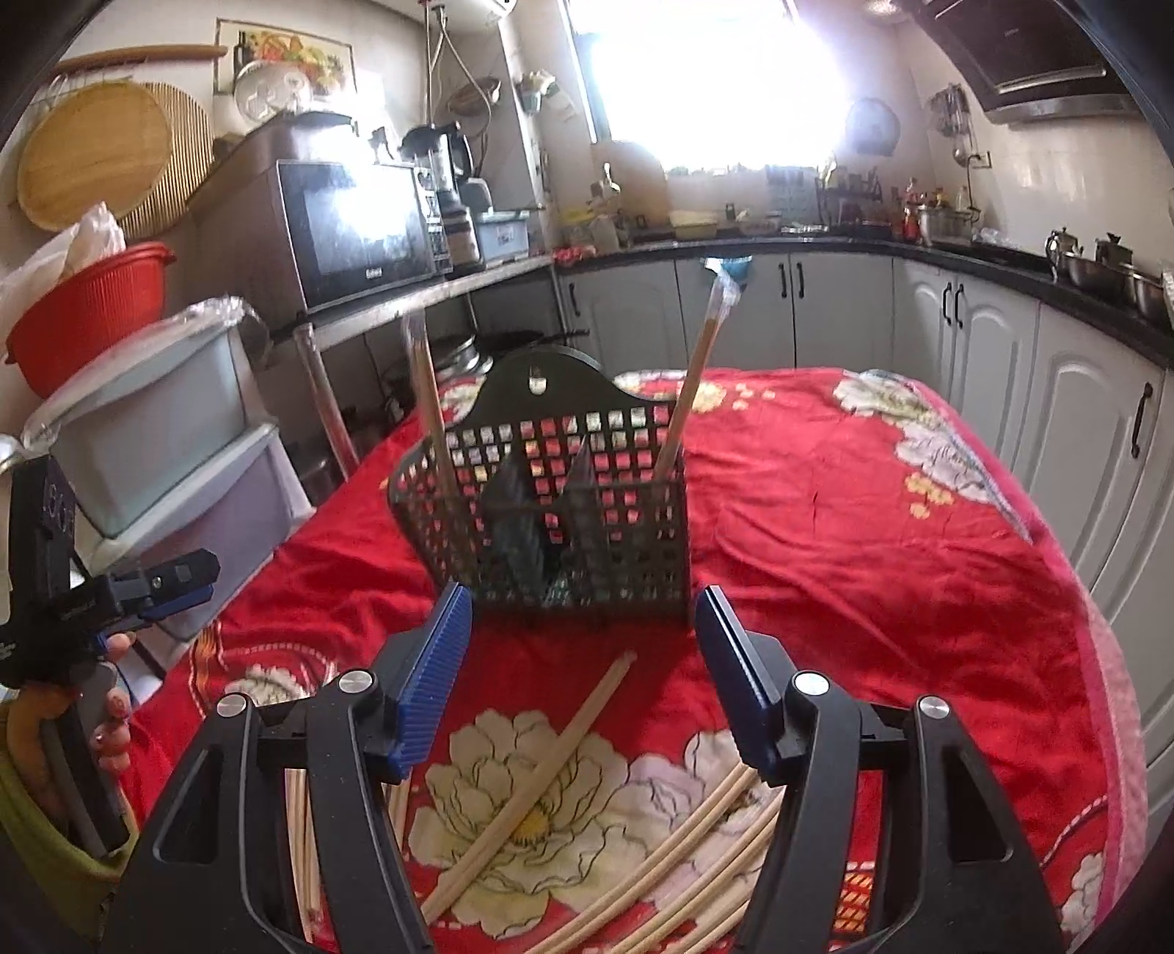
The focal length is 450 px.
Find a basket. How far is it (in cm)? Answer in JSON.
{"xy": [560, 518], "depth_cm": 23.8}
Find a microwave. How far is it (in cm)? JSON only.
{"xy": [312, 236], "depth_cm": 51.2}
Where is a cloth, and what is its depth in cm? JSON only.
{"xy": [853, 525], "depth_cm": 29.0}
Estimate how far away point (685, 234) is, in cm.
160.7
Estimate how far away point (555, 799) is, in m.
0.18
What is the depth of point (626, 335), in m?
1.58
